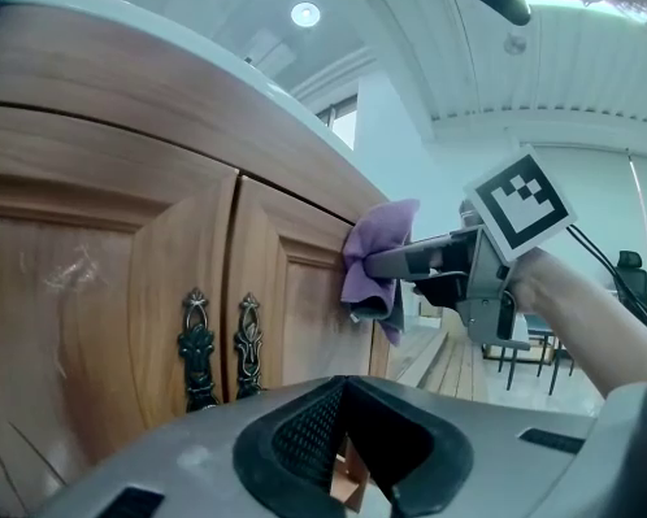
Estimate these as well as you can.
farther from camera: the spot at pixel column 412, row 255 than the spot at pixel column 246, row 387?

Yes

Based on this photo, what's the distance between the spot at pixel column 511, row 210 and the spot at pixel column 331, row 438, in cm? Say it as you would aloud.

Eighteen centimetres

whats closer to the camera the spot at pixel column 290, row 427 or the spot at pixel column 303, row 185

The spot at pixel column 290, row 427

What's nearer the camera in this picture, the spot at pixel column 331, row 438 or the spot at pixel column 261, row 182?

The spot at pixel column 331, row 438

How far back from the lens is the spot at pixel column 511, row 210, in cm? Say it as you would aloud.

Ten centimetres

